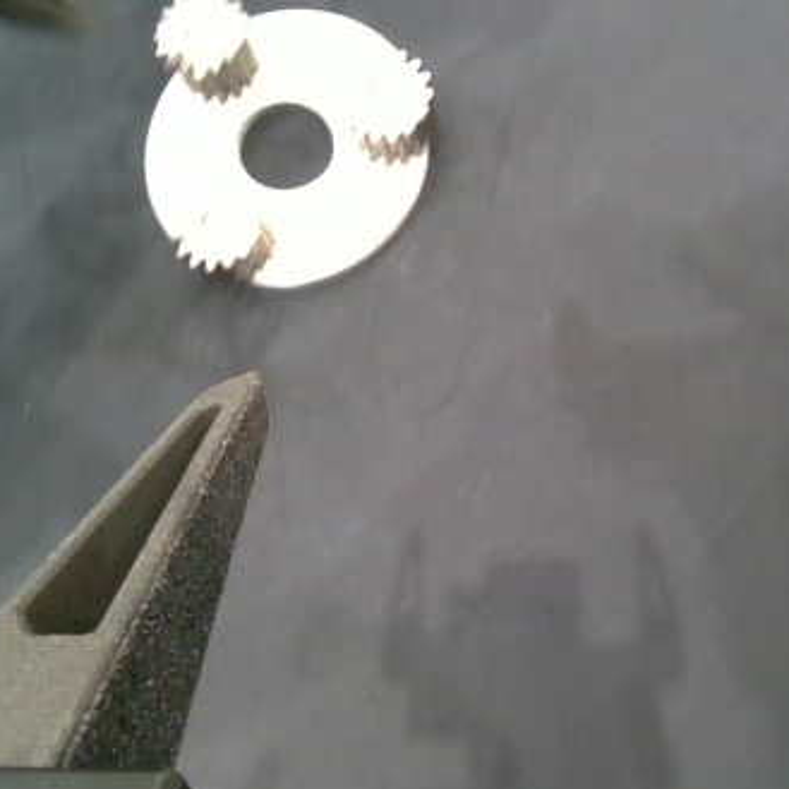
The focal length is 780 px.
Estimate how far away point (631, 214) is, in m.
0.369
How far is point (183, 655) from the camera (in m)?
0.092
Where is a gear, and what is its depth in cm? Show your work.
Pixel: (394, 106)
Opposite edges: (386, 161), (402, 52)
Size in pixels = sqrt((402 - 386)^2 + (161 - 52)^2) = 110 px
True size: about 5.2 cm
Depth = focal length * true size / size in pixels = 780 * 5.2 / 110 = 36.9 cm
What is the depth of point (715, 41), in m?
0.379
